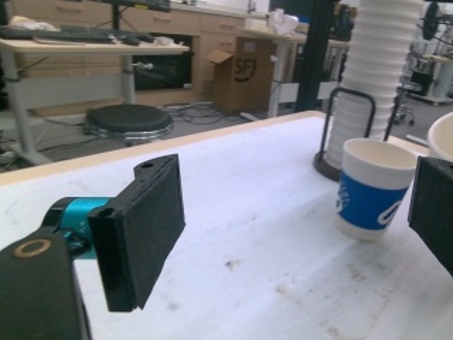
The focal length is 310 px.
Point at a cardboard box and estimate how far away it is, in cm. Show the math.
Location: (242, 77)
Edge pixels: (241, 37), (241, 111)
Size in pixels = 111 - 37 = 74 px
Physical size ≈ 63.1 cm
Depth = focal length · physical size / size in pixels = 310 · 63.1 / 74 = 264.3 cm
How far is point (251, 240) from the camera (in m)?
0.308
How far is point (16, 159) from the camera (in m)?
1.585
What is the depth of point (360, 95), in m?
0.403
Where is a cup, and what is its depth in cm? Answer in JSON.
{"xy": [374, 174], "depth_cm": 28.8}
